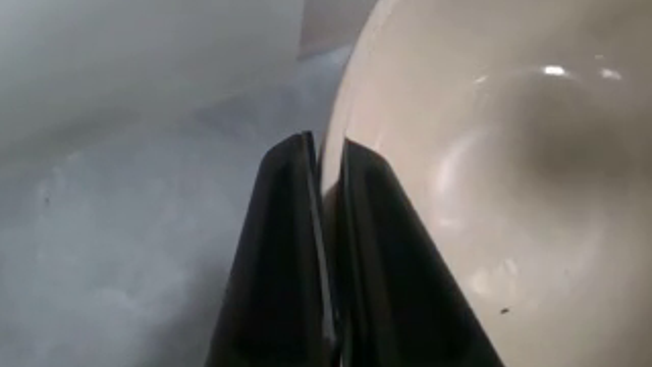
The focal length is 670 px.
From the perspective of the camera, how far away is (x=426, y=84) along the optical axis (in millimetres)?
149

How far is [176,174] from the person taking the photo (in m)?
0.67

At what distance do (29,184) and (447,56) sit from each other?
600 mm

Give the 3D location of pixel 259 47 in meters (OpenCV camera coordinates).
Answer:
(-0.053, -0.106, 0.519)

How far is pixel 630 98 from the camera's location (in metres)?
0.16

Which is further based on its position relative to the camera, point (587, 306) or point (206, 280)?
point (206, 280)

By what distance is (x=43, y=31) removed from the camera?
1.177 feet

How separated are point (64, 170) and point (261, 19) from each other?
30.8 centimetres

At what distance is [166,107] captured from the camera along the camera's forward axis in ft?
1.85

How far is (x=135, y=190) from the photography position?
2.185ft

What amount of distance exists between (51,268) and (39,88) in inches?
10.88

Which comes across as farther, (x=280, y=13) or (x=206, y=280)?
(x=206, y=280)

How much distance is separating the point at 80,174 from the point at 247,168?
170 millimetres

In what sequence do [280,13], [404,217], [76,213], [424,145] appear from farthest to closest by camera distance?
[76,213] → [280,13] → [424,145] → [404,217]

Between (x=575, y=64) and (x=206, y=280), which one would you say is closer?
(x=575, y=64)

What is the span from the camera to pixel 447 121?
0.16 m

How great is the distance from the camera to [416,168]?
15.6 centimetres

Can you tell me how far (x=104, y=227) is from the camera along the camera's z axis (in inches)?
25.87

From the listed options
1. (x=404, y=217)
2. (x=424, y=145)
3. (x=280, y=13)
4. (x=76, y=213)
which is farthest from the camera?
(x=76, y=213)

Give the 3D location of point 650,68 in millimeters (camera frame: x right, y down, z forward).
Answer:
(73, -26, 157)

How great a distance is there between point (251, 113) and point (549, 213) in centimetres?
54.9

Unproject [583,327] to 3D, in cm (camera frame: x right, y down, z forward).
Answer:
(6.2, 3.5, 16.6)
